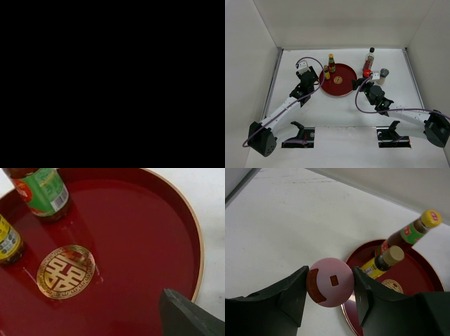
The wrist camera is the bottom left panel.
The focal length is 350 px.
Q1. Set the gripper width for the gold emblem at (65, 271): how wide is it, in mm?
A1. 69 millimetres.

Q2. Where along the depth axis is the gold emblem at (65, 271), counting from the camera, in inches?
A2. 15.6 inches.

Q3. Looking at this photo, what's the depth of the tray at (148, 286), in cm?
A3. 35.1 centimetres.

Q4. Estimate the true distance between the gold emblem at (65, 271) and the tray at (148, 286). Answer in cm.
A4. 9.8 centimetres.

